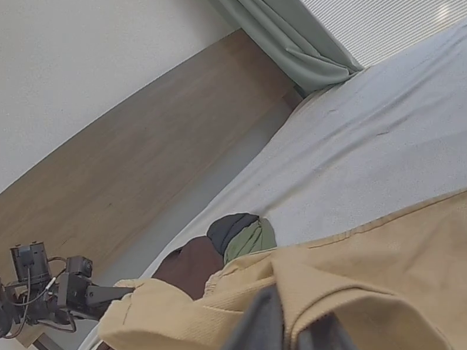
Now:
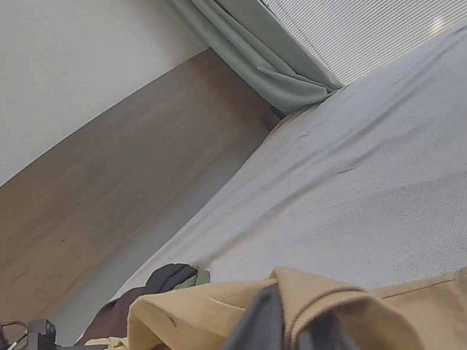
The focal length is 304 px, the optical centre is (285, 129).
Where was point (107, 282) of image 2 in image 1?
[155, 240]
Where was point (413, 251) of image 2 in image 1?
[451, 176]
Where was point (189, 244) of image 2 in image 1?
[240, 199]
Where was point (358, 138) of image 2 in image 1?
[390, 109]
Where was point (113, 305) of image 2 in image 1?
[179, 252]
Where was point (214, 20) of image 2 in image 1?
[246, 3]
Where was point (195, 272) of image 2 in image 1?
[256, 219]
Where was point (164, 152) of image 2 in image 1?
[200, 124]
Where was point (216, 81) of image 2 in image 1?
[245, 60]
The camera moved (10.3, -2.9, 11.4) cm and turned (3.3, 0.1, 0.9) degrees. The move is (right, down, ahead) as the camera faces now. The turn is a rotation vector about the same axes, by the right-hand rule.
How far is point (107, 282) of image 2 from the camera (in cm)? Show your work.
Same point in image 1: (155, 240)
Lens distortion: too large to triangulate
Estimated depth: about 79.1 cm
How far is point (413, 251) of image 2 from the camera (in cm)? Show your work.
Same point in image 1: (451, 176)
Lens distortion: too large to triangulate
Estimated depth: about 24.7 cm
